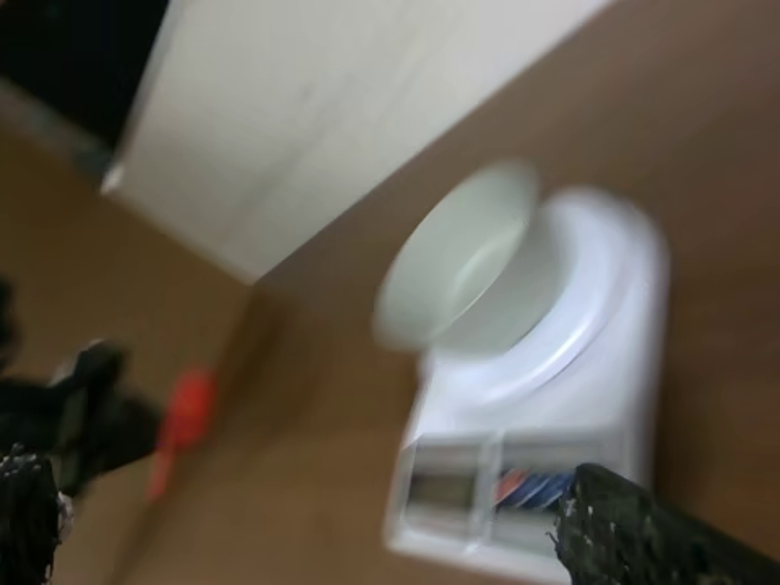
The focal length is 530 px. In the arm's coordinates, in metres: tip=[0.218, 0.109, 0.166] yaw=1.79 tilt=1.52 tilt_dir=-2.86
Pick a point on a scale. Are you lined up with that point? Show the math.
Scale: at (528, 408)
Where the gripper would land if it went straight down: below the image
Gap right in the image: about -0.022 m
Gap up in the image: about 0.147 m
Image right, in the arm's axes = (cos(yaw), sin(yaw)) = (cos(1.79), sin(1.79)) = (-0.217, 0.976)
Image up, in the arm's axes = (-sin(yaw), cos(yaw)) = (-0.976, -0.217)
Move = gap right * image right + gap up * image up = -0.022 * (-0.217, 0.976) + 0.147 * (-0.976, -0.217) = (-0.139, -0.053) m
New position = tip + move = (0.218, 0.109) + (-0.139, -0.053) = (0.079, 0.056) m
Length of the move = sqrt((-0.139)^2 + (-0.053)^2) = 0.149 m
Lined up (within 0.02 m)? 0.149 >= 0.02, so no
